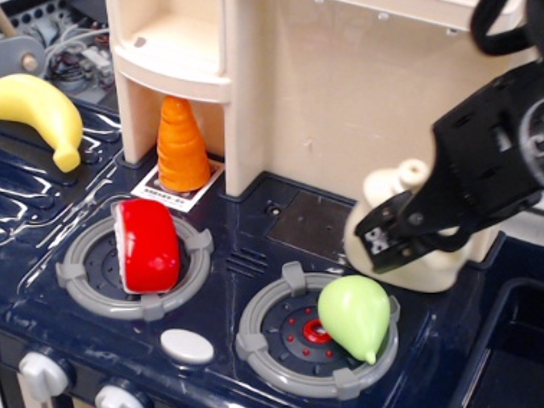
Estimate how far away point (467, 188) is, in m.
0.37
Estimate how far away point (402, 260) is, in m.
0.39
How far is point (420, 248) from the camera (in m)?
0.37
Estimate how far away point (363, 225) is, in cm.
40.5
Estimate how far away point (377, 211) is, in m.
0.39
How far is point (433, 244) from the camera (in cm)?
37.5
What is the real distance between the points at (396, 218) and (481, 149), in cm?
4.6
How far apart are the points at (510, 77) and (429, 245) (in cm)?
7.6
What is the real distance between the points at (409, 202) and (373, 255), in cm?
4.9
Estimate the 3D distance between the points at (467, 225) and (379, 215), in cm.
7.5
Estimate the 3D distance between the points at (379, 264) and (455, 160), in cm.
6.7
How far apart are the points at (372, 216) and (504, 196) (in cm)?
6.1
